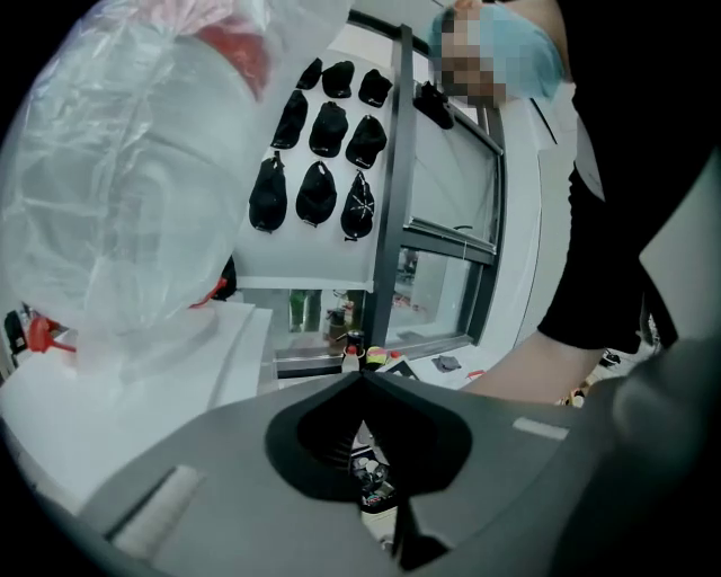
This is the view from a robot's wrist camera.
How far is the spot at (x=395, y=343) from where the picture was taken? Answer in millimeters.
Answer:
950
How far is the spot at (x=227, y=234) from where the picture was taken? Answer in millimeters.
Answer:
120
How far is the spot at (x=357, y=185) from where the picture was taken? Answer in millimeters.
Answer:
615
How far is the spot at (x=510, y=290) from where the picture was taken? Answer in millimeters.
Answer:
918
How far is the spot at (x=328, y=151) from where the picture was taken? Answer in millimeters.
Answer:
547
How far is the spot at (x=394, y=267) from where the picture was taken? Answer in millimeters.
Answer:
678
